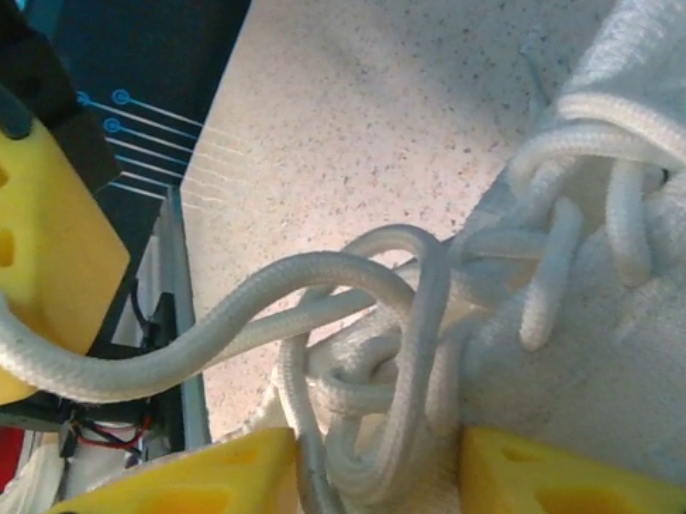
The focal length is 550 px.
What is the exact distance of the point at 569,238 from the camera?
87mm

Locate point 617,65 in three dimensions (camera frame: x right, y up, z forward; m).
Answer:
(0.047, 0.033, 0.092)

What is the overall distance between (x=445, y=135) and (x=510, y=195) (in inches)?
4.43

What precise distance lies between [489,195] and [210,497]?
0.077 m

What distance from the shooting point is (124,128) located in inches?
26.19

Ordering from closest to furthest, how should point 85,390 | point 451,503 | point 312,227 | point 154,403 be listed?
point 85,390 < point 451,503 < point 312,227 < point 154,403

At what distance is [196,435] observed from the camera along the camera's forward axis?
14.95 inches

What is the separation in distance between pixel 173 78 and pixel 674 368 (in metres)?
0.662

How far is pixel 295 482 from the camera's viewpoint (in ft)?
0.282

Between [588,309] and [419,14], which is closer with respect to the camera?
[588,309]

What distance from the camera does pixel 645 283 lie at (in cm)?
8.3

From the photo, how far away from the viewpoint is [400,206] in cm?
22.6

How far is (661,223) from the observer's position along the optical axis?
3.22 inches

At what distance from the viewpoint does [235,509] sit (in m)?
0.066

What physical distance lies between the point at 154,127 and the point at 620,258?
0.670 metres

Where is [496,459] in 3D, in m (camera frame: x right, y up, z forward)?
(0.021, -0.028, 0.076)

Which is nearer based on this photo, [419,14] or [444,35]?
[444,35]

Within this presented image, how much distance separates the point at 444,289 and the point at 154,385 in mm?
44

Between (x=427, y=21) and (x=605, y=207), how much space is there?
7.16 inches

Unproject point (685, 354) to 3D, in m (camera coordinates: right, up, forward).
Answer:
(0.053, -0.015, 0.082)

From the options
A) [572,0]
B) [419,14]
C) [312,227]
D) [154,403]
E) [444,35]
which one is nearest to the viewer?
[572,0]

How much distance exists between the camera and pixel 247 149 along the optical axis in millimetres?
444

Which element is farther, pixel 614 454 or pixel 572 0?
pixel 572 0
